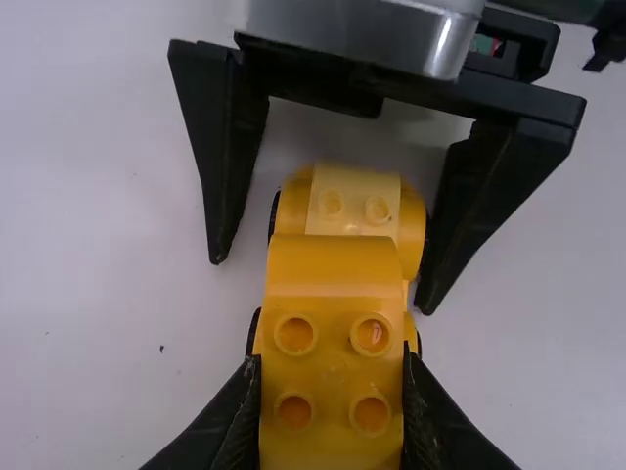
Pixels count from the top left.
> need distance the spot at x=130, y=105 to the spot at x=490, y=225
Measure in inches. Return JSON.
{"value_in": 6.8}
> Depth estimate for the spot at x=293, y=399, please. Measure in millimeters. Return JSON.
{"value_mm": 81}
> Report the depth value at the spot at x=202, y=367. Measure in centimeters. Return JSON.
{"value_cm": 15.5}
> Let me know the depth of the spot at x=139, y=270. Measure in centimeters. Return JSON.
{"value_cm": 16.5}
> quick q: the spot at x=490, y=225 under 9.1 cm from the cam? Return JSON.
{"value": false}
